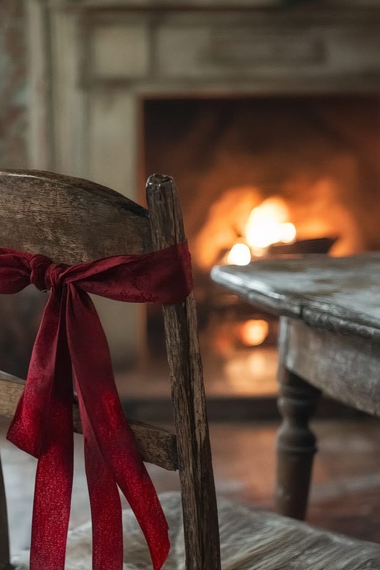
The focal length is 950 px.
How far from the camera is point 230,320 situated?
13.7ft

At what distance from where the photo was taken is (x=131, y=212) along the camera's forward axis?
32.9 inches

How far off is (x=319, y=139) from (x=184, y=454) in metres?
3.34

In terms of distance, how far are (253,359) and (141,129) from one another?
1044mm

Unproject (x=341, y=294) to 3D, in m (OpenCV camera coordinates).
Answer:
(0.21, 0.01, 1.30)

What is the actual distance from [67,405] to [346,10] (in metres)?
3.03

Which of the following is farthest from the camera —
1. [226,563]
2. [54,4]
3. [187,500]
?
[54,4]

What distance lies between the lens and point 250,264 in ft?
5.34

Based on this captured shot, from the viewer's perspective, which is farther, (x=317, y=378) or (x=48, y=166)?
(x=48, y=166)

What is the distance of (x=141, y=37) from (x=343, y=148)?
1027mm

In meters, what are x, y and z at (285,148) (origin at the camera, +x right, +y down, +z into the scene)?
(0.41, -0.59, 4.10)

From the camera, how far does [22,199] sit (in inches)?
36.0

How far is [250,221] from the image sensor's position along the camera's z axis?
161 inches

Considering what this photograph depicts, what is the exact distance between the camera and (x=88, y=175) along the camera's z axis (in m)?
3.74

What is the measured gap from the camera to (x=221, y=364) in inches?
151

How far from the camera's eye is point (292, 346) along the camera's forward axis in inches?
59.3

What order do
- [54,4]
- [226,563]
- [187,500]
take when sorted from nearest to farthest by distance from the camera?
[187,500] → [226,563] → [54,4]

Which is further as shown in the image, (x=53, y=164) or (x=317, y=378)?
(x=53, y=164)

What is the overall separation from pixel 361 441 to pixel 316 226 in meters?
1.20

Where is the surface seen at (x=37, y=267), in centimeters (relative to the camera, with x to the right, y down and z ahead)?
(-15, -2, 92)

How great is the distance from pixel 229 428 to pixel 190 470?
2.50 metres

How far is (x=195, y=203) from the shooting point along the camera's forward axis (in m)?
4.10

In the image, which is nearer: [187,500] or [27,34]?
[187,500]
